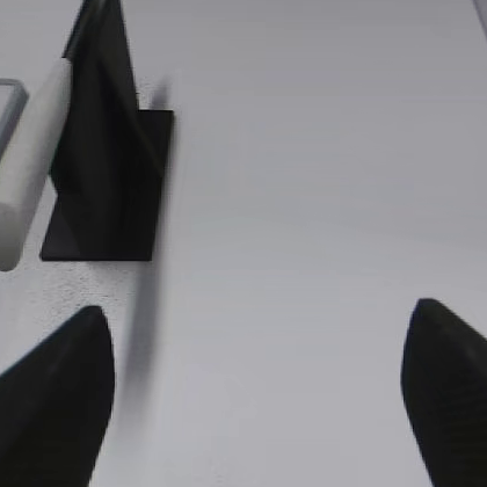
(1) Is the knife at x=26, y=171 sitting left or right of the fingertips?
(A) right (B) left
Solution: (B)
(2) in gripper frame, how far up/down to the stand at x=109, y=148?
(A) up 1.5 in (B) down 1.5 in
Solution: (B)
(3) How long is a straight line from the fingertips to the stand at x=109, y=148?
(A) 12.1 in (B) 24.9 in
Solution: (A)
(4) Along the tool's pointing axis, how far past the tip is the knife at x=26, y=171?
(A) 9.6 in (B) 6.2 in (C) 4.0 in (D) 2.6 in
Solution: (B)
